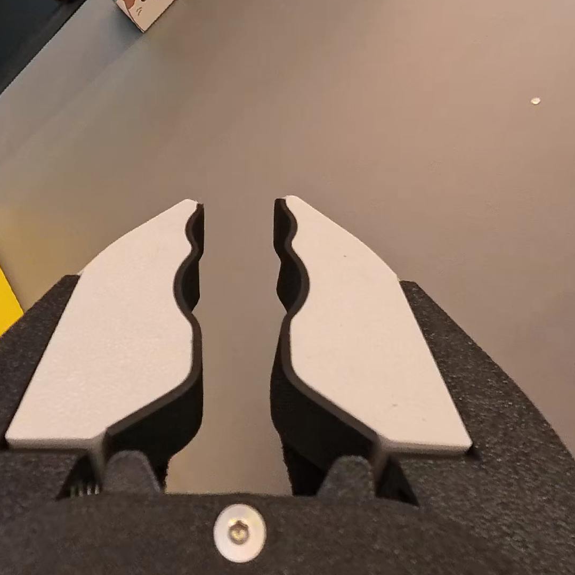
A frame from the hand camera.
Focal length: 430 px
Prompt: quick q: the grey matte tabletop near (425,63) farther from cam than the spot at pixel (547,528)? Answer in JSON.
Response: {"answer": true}

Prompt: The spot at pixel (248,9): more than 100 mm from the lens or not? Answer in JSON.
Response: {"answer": true}

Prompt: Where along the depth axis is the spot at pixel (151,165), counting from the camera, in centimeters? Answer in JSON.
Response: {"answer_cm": 24.0}

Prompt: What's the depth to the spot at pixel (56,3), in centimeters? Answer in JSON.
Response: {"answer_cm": 29.5}

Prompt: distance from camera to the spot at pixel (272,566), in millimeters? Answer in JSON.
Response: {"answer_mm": 51}

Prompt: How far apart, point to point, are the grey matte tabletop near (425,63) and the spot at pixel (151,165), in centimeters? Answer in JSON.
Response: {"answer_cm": 15.5}

